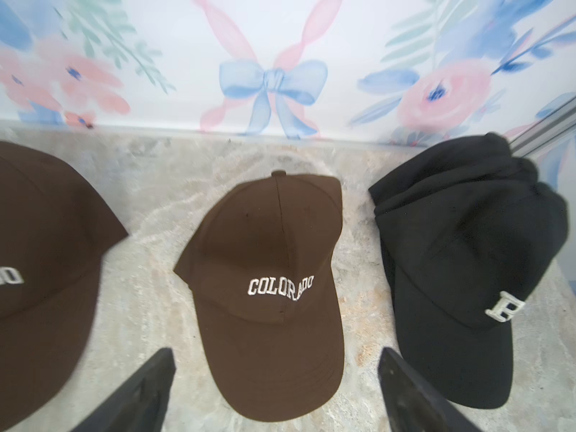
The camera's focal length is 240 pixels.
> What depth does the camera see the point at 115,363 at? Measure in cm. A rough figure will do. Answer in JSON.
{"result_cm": 22}
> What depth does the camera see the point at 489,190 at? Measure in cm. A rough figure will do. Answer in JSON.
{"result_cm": 27}
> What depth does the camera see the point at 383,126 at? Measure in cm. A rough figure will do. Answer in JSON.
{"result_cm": 43}
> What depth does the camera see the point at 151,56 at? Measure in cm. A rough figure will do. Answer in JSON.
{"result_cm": 28}
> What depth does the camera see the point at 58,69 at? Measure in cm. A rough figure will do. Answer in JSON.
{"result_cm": 27}
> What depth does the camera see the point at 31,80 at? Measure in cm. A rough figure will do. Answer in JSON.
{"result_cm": 28}
